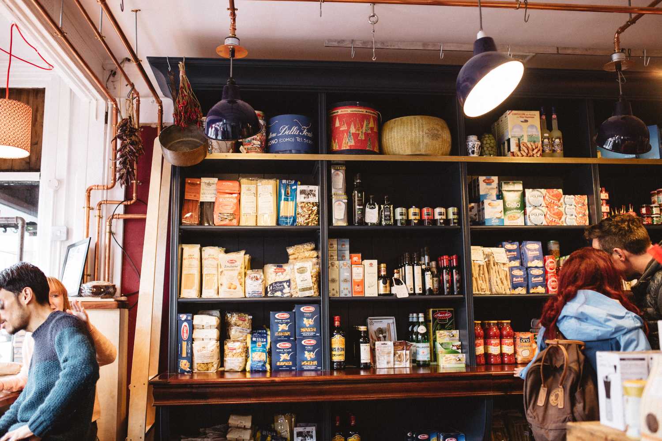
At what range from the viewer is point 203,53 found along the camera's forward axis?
3.63m

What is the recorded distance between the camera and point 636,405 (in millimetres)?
1360

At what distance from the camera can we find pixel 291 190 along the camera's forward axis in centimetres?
339

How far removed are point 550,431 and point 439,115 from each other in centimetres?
239

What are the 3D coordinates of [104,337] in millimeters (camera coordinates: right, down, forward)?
(-1143, 591, 2537)

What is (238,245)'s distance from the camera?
3641 millimetres

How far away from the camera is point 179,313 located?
3.33 meters

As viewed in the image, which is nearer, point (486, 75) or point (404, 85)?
point (486, 75)

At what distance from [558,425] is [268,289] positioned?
1.88m

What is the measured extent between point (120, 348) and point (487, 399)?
229 centimetres

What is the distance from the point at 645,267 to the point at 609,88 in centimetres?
150

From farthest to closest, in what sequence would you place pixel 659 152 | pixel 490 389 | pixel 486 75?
pixel 659 152 > pixel 490 389 > pixel 486 75

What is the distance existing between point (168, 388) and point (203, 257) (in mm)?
850

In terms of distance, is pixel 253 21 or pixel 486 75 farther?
pixel 253 21

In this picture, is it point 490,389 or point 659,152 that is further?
point 659,152

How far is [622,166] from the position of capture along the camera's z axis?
3631 millimetres

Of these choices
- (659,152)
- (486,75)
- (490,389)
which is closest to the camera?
(486,75)

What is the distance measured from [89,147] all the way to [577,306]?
3.38 meters

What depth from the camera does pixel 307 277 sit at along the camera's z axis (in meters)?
3.30

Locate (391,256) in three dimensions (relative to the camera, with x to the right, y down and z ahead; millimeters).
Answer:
(446, 270, 3727)

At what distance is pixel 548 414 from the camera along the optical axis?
6.95ft

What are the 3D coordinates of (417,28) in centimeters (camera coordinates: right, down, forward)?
(58, -128, 335)

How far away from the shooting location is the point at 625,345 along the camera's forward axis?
7.03 feet
